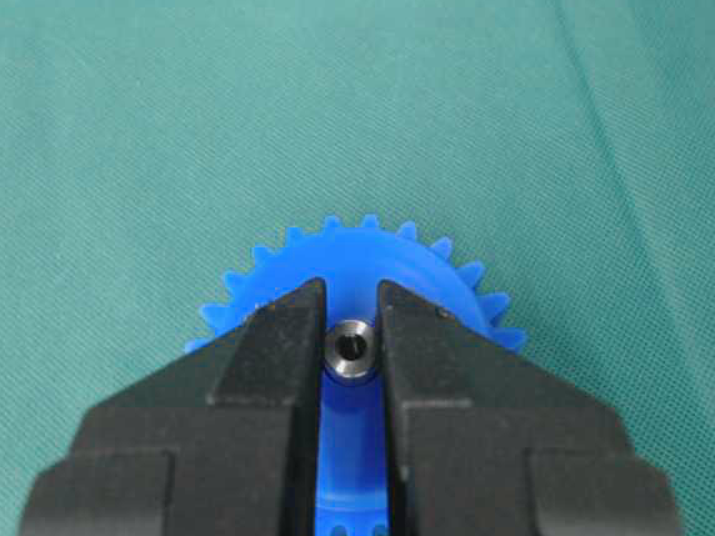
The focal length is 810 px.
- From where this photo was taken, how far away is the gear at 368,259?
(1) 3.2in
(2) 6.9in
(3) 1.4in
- 2
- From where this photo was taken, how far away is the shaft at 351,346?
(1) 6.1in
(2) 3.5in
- 1
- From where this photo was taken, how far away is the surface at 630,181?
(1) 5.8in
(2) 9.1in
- 2
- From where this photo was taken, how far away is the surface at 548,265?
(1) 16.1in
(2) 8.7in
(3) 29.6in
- 2
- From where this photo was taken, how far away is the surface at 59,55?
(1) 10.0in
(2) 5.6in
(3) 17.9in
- 1
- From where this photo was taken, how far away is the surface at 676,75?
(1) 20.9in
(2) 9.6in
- 2
